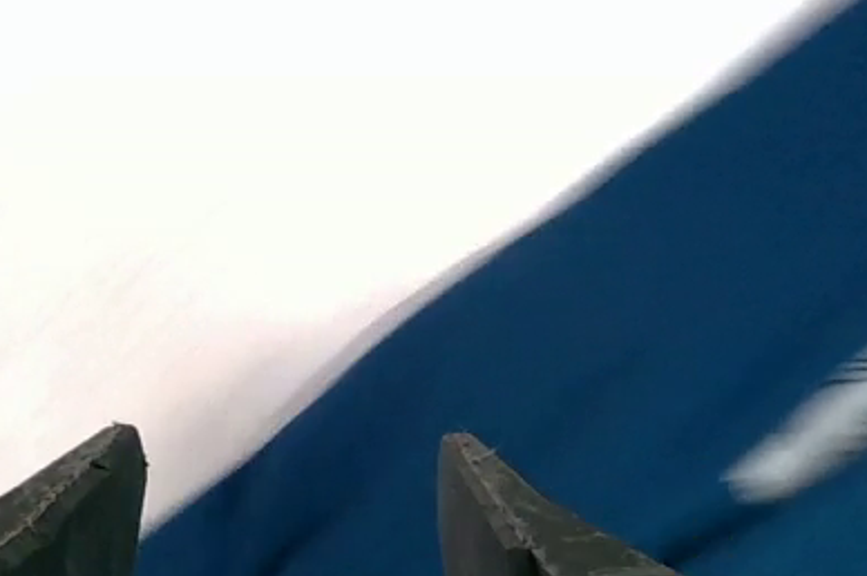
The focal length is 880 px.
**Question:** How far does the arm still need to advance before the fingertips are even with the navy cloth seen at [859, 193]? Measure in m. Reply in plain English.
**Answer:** Along where the gripper points, the separation between its tips and the navy cloth seen at [859, 193] is 0.094 m.

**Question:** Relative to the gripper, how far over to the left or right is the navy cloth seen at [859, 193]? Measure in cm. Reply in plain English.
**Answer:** With respect to the gripper tips, the lateral displacement of the navy cloth seen at [859, 193] is 14.5 cm to the right.

